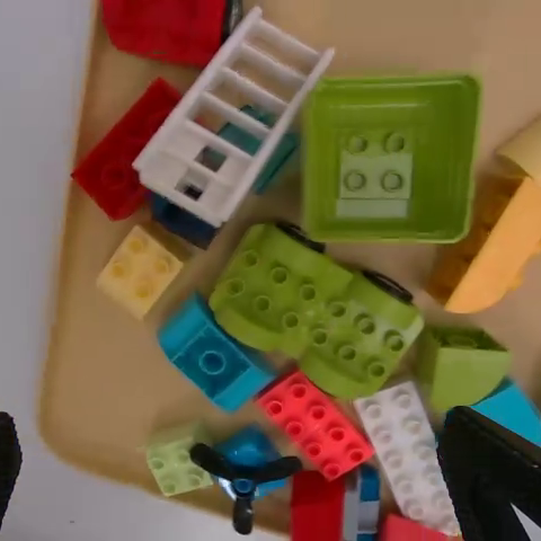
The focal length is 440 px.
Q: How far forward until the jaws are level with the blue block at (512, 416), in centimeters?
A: 8.6
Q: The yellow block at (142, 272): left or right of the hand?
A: left
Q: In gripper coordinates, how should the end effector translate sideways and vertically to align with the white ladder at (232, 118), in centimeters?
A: 0.1 to the right; 5.1 up
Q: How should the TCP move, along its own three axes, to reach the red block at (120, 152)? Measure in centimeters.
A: 5.2 to the left; 3.3 up; 14.3 forward
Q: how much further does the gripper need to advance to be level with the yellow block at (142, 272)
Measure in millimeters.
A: 127
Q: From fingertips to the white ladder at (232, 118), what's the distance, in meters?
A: 0.126
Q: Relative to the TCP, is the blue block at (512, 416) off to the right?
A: Yes.
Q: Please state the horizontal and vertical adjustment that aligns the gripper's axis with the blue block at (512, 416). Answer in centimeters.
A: 13.4 to the right; 7.8 down
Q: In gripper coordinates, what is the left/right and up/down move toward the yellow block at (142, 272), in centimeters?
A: 4.3 to the left; 2.3 down
